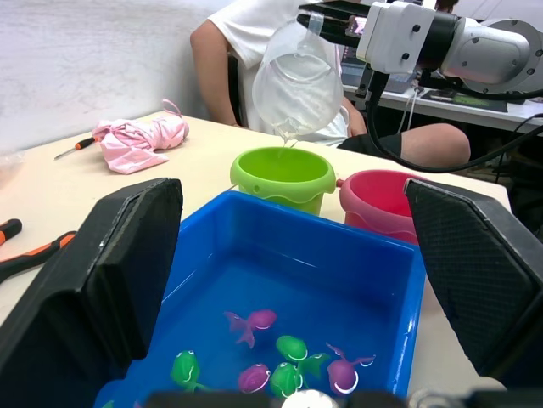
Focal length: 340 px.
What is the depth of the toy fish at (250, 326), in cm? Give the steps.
True size ≈ 2.8 cm
Edges: (250, 314), (252, 348)
Apparent size = √((252 - 250)² + (348 - 314)²) = 34 px
Distance from the camera = focal length · true size / apparent size = 340 · 2.8 / 34 = 28.0 cm
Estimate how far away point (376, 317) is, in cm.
28.7
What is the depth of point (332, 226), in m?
0.296
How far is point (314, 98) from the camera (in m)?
0.386
